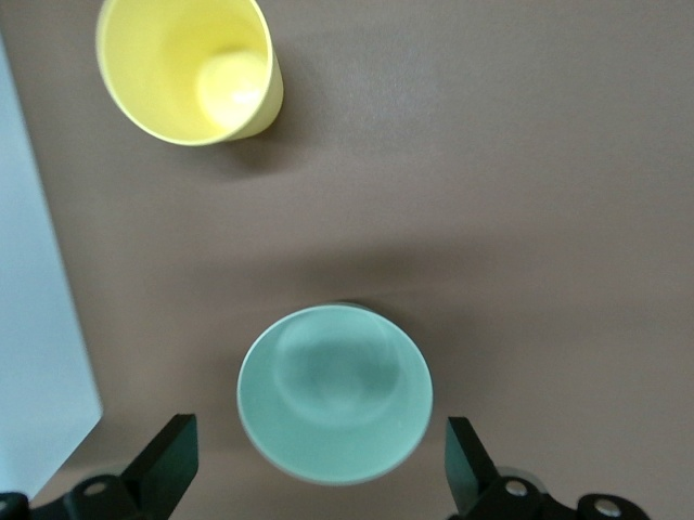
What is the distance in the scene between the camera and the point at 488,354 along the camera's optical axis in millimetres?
296

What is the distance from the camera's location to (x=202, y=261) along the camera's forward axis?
287 mm

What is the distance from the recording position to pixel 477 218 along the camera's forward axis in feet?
0.90

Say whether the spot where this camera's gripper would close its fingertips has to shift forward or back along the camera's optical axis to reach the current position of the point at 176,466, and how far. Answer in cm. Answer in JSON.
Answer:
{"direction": "back", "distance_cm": 3.3}

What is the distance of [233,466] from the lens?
0.32 metres

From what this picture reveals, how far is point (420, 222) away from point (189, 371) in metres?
0.20

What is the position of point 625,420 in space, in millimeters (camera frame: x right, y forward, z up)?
(201, 304, -114)

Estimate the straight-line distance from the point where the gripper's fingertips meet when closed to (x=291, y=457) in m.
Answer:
0.13

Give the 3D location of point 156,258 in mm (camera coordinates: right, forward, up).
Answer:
(-133, 287, 4)

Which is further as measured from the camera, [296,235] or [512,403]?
[512,403]

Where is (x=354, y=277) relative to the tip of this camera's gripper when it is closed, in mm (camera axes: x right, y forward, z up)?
(13, 122, 53)

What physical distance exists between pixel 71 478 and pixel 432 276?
0.32 m

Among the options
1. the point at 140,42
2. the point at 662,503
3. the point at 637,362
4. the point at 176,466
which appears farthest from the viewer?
the point at 662,503

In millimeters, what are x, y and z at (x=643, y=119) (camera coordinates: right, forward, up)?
(183, 259, 90)

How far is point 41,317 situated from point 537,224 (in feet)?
1.06

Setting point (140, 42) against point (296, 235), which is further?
point (296, 235)

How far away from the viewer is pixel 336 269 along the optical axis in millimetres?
286

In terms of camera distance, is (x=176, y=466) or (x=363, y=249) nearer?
(x=176, y=466)

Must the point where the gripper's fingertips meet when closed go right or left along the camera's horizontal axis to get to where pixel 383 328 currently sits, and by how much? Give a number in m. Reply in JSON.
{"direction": "right", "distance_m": 0.033}

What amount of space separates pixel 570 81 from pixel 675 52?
2.42 inches

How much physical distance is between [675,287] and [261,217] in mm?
282

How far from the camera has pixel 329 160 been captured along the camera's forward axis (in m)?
0.27

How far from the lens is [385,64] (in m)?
0.26

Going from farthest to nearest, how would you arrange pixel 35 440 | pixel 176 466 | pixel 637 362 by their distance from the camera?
pixel 637 362, pixel 35 440, pixel 176 466

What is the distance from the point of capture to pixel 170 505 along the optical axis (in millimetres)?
128

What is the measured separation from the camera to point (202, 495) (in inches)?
12.93

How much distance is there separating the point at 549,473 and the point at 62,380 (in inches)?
13.90
